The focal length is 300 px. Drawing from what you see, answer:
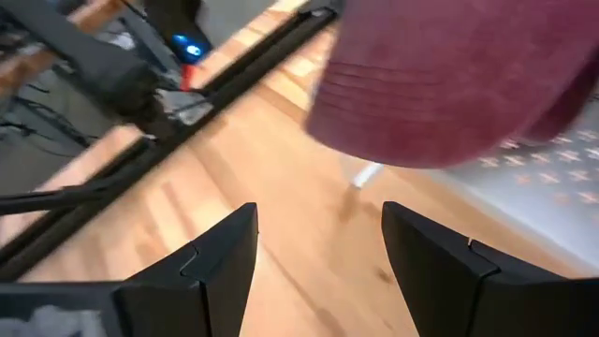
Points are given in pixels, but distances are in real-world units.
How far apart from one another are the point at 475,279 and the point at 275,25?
2.073 feet

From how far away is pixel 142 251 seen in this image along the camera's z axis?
409mm

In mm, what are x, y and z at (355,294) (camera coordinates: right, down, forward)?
(55, 122, 290)

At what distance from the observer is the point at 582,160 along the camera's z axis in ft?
0.466

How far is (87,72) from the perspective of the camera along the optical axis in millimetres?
370

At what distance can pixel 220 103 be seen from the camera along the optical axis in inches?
20.26

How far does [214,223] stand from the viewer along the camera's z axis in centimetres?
39.4

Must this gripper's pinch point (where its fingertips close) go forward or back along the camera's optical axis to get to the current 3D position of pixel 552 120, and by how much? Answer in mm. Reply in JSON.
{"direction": "forward", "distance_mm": 36}

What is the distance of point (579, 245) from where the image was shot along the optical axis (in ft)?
0.412

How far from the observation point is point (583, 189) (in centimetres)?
13.5

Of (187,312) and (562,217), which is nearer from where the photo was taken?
(187,312)

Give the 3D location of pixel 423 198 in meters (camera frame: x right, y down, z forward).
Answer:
(0.132, 0.033, 0.318)

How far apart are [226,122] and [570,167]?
0.441 meters

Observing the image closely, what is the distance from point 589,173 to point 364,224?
206 mm

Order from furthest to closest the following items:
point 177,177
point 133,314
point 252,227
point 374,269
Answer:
point 177,177 → point 374,269 → point 252,227 → point 133,314

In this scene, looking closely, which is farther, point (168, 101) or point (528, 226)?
point (168, 101)

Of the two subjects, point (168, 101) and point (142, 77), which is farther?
point (168, 101)

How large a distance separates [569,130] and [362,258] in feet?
0.666

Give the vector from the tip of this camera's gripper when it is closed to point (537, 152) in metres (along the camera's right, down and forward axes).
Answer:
(0.110, -0.026, 0.042)

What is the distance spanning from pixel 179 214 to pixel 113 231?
11.6 centimetres

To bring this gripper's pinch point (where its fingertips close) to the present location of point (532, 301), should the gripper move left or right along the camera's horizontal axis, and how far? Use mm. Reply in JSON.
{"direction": "right", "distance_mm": 28}

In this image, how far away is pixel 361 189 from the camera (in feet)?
1.146

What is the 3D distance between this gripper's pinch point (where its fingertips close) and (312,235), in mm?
236

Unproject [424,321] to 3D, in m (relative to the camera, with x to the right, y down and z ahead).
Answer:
(0.034, 0.042, 0.082)

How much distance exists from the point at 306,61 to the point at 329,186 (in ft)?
0.841

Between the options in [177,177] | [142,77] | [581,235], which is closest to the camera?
[581,235]

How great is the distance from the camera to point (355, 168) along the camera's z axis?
367 mm
